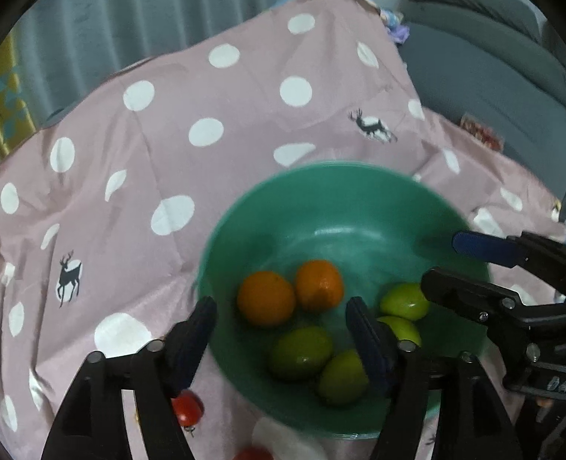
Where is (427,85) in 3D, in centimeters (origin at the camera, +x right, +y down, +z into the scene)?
(37.5, -38.2, 42.2)

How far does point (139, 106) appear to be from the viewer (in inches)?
13.53

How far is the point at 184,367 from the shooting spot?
2.44 inches

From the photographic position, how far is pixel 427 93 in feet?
1.403

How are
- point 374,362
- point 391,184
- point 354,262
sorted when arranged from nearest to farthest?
1. point 374,362
2. point 391,184
3. point 354,262

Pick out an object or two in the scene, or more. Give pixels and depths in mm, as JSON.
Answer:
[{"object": "cloth", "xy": [172, 134], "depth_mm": 379}, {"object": "green bowl", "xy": [270, 194], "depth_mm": 190}]

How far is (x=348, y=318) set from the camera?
0.101m

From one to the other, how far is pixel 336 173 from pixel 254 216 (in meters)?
0.083

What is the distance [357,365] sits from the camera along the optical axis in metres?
0.128

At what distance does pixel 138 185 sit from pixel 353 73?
0.472 m

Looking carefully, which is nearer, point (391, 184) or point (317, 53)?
point (391, 184)

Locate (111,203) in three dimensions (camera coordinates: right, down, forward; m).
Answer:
(-0.291, -0.049, 0.308)

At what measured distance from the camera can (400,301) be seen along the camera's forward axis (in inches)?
6.27

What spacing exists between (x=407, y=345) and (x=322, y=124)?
42.6 centimetres

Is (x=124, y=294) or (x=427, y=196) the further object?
(x=124, y=294)

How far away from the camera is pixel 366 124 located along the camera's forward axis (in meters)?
0.412

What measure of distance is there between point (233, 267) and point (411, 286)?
0.145 m

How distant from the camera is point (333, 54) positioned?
0.379m
